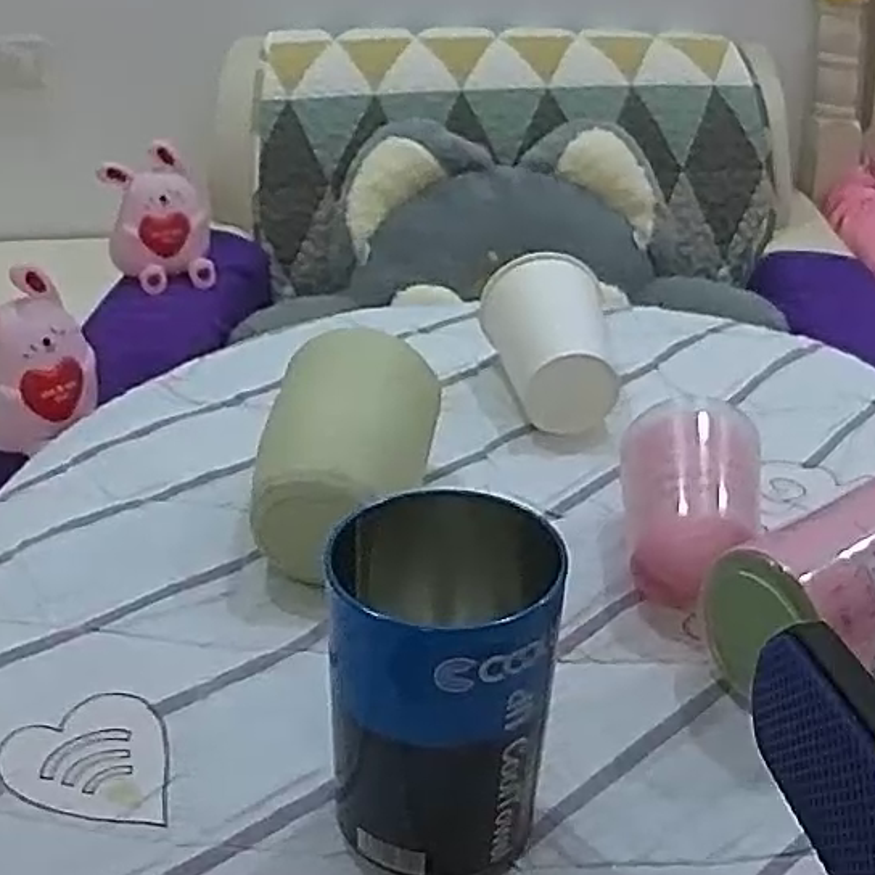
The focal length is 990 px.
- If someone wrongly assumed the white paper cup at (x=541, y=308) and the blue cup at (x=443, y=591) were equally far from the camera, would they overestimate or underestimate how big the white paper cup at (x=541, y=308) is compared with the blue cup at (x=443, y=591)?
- Underestimate.
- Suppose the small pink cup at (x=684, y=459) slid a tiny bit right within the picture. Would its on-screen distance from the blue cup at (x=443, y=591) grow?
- Yes.
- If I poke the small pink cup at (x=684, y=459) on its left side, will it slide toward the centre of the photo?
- No.
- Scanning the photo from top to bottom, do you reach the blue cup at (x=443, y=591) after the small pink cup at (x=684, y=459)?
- Yes.
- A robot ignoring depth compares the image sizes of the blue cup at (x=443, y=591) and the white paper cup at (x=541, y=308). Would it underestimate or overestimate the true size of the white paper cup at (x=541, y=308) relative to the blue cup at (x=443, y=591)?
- Underestimate.
